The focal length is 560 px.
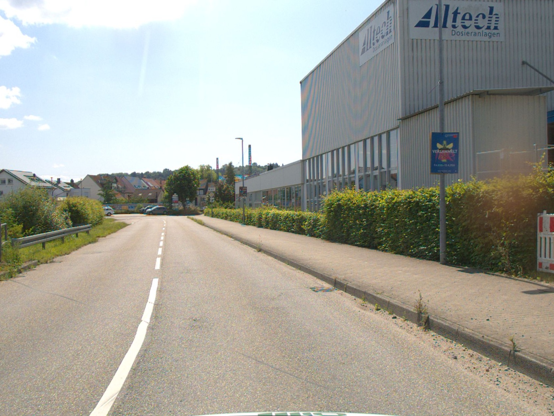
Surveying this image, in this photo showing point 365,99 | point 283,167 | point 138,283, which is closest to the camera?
point 138,283

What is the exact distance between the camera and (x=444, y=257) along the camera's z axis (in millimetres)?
12284

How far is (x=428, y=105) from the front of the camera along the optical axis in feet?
72.4

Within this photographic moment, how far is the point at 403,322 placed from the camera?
7.53 metres

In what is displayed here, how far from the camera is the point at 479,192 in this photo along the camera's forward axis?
37.5ft

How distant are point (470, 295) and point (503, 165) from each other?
654 cm

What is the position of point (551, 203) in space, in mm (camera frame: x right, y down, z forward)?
(4862, -73, 9928)

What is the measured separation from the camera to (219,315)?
7898 mm

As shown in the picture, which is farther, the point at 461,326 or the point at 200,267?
the point at 200,267

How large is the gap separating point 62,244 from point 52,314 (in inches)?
653

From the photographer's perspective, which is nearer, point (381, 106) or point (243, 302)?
point (243, 302)

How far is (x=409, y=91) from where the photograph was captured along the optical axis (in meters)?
21.9

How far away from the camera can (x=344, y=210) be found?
19921 mm

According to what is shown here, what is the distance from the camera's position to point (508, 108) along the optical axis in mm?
16954

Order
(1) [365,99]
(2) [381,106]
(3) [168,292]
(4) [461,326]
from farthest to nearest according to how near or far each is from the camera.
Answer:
(1) [365,99]
(2) [381,106]
(3) [168,292]
(4) [461,326]

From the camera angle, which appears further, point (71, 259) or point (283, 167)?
point (283, 167)

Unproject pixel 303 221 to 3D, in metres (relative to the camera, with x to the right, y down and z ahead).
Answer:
(1.23, 0.60, 26.39)

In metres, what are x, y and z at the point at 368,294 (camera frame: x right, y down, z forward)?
(1.53, 1.37, 9.30)

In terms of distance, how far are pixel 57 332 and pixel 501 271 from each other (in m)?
7.75

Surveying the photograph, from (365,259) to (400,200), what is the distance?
216cm

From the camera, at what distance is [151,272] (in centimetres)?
1334

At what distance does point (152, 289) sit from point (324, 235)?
12321 millimetres

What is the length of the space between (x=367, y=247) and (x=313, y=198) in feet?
58.2
